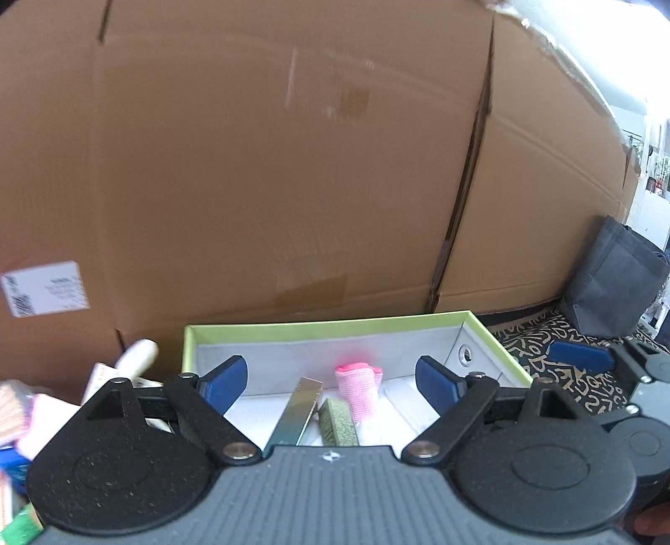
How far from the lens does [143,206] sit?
18.0 cm

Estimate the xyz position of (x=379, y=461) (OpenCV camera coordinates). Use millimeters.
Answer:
(10, 37, 57)

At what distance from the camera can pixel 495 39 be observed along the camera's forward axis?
8.38 inches

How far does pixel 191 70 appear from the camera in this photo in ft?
0.489

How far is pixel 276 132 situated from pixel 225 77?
0.177 feet

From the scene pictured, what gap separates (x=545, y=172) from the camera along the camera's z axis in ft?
1.107

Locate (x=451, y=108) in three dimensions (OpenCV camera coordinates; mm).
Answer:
(112, -162, 240)

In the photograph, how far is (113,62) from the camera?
0.121 metres

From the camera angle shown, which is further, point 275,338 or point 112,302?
point 275,338

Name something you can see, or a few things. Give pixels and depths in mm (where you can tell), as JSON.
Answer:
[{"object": "large cardboard wall", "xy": [292, 167], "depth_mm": 215}, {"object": "green-rimmed box", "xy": [335, 325], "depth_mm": 269}, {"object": "metallic flat box", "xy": [297, 413], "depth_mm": 236}, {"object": "dark bag", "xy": [616, 276]}, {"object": "pink-capped tube", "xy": [360, 391], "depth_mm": 262}, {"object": "small olive-green carton", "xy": [339, 421], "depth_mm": 237}]

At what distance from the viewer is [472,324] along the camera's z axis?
29.8 centimetres

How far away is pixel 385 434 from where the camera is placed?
0.253 metres

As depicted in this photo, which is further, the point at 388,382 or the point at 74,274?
the point at 388,382

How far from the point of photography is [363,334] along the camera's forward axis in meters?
0.280

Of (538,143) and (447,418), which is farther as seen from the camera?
(538,143)

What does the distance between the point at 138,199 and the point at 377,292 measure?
23.4 centimetres

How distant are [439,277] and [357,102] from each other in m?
0.215

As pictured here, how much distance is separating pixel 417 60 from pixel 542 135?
8.81 inches
